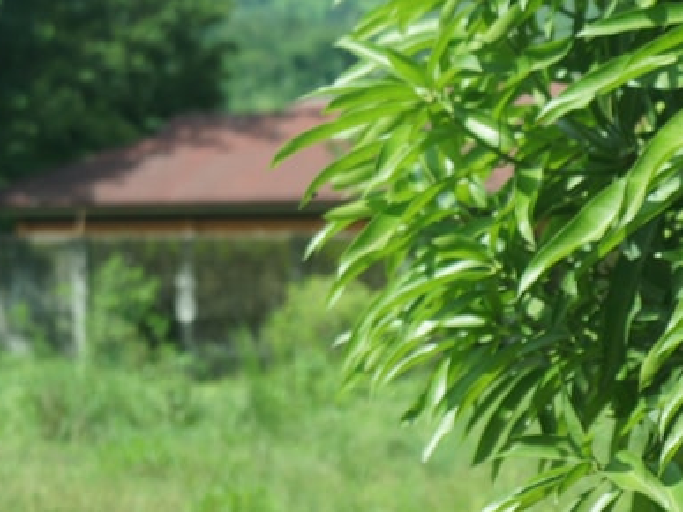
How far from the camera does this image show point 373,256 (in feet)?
12.1

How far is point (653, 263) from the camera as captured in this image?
3490 millimetres

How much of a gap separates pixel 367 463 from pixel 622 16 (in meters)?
7.72

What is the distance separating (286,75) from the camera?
72957 mm

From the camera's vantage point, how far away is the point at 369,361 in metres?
3.79

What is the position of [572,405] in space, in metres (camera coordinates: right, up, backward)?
(0.49, -0.32, -3.58)

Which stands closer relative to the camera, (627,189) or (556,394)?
(627,189)

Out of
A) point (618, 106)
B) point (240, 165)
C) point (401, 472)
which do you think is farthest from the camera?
point (240, 165)

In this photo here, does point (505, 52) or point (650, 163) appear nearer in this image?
point (650, 163)

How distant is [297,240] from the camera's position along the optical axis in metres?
18.4

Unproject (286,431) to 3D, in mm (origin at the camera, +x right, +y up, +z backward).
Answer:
(-403, -1296, -12455)

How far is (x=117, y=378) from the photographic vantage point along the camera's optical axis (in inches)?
581

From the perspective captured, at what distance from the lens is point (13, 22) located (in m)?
24.2

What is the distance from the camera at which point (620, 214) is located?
10.1 feet

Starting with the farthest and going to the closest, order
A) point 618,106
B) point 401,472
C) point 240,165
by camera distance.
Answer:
point 240,165
point 401,472
point 618,106

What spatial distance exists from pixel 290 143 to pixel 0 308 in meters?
18.0

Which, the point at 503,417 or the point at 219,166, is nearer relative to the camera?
the point at 503,417

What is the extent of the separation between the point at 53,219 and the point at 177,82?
7.06 m

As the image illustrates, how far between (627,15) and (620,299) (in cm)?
61

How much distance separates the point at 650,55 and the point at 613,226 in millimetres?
336

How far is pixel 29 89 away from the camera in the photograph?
85.2ft

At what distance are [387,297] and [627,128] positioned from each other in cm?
60

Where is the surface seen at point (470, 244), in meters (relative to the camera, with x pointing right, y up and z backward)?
(0.26, 0.02, -3.43)
